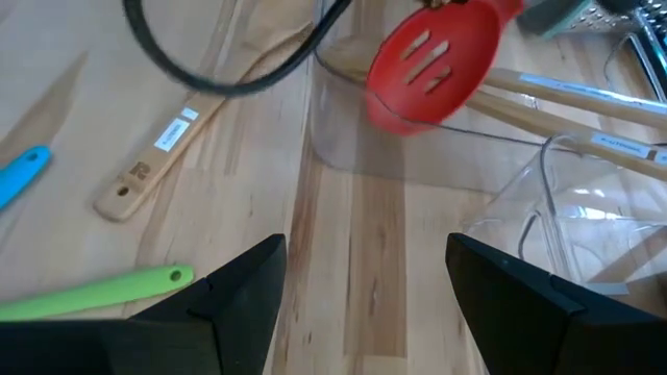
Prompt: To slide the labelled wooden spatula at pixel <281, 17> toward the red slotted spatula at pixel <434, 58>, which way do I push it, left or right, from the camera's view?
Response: Right

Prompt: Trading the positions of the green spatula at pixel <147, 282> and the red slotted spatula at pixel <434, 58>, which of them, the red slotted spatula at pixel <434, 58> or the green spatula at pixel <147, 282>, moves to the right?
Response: The green spatula

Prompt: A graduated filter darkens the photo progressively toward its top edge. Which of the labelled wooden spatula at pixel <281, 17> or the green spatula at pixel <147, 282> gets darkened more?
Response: The labelled wooden spatula

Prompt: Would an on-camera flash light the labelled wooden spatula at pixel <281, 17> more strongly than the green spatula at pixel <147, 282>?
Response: No

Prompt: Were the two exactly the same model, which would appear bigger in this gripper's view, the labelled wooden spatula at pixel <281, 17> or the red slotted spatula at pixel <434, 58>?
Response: The red slotted spatula

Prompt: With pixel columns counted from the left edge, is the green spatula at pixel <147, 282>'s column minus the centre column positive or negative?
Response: Negative

